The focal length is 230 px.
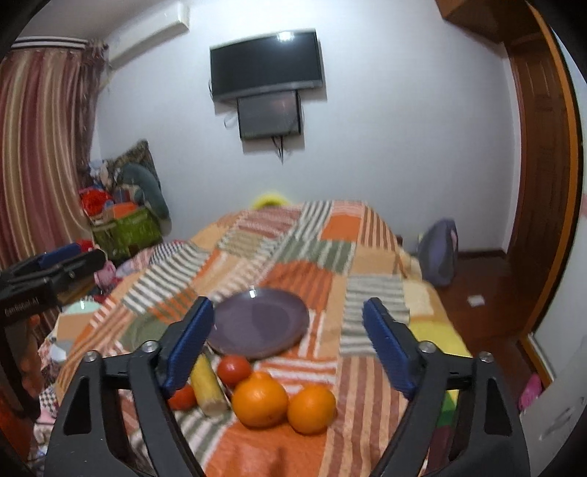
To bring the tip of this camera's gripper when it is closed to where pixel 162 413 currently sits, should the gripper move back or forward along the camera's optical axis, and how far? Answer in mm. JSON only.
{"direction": "back", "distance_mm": 86}

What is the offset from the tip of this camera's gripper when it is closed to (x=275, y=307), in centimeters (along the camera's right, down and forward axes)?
(-2.4, 8.8, 30.2)

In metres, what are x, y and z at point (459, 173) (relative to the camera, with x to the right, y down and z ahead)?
(1.262, -0.511, 1.250)

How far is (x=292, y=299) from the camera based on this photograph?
1.434 feet

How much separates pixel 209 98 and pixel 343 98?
35.72 inches

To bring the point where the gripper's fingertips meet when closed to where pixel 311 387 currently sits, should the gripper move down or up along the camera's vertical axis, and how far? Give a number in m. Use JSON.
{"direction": "down", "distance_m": 0.129}

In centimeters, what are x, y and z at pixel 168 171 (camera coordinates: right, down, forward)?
(-91.7, -55.9, 153.2)

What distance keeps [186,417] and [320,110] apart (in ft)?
5.020

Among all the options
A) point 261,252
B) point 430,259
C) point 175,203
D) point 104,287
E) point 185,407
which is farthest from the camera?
point 175,203

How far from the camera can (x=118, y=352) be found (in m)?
0.308

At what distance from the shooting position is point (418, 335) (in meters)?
0.329

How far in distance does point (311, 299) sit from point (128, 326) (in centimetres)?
38.8

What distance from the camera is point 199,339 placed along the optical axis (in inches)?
3.62

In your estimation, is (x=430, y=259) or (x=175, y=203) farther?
(x=175, y=203)

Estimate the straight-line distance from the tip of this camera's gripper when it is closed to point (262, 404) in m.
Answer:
0.157

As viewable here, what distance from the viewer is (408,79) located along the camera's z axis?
105.0 cm

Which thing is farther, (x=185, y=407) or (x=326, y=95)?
(x=326, y=95)

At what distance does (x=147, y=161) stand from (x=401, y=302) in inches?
73.21

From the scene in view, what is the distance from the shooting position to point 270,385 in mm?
222

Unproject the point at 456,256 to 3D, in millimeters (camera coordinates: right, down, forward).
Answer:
(1149, 87, 1216)

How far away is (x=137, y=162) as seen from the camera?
1409 mm

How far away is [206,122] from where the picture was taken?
4.457 feet

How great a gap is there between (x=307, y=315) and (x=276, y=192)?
4.039ft

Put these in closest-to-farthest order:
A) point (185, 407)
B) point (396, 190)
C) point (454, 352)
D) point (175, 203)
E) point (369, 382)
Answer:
point (185, 407), point (369, 382), point (454, 352), point (396, 190), point (175, 203)

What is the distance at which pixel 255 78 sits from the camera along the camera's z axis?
114.2cm

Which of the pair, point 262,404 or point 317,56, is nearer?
point 262,404

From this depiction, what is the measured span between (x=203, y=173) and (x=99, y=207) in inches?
35.08
